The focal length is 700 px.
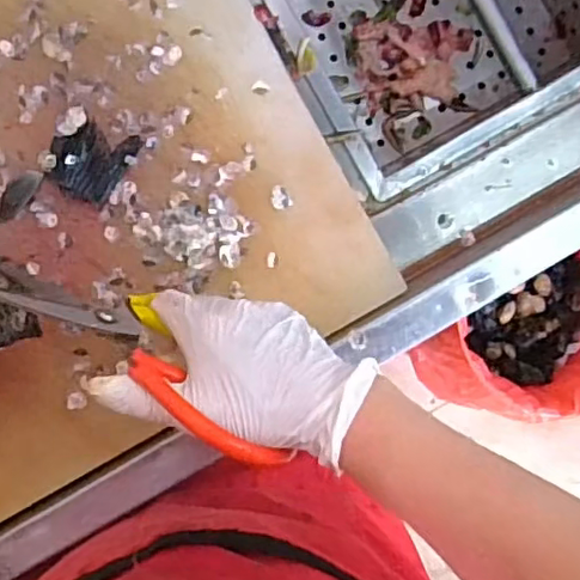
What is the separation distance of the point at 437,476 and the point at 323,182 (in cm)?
24.6

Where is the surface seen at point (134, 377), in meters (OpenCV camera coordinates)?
(-0.082, 0.045, 0.359)

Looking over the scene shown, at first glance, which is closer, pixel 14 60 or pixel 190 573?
pixel 190 573

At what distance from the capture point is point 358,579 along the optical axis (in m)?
0.408

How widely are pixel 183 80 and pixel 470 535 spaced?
0.351m

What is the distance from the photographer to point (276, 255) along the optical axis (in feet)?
1.695

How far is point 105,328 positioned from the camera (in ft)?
1.245

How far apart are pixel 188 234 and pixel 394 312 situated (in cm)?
15.9

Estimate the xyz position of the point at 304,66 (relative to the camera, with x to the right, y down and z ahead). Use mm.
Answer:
(9, -177, 561)

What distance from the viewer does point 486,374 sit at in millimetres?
999

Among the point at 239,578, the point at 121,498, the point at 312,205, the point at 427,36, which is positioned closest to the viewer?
the point at 239,578

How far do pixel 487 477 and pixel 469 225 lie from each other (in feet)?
0.915

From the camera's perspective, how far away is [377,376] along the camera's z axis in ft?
1.230

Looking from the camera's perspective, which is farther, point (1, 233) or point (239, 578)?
point (1, 233)

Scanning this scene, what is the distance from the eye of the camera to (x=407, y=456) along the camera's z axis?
0.354 m

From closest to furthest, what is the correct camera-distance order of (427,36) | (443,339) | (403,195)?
(403,195)
(427,36)
(443,339)

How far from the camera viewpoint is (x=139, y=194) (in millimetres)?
498

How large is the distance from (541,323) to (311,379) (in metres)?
0.828

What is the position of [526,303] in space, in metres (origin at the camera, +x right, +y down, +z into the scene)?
(0.341, 0.018, 1.092)

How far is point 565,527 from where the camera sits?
0.343 metres

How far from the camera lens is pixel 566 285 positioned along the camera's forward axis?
3.648ft

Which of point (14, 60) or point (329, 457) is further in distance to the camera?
point (14, 60)

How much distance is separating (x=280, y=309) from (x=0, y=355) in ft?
0.679
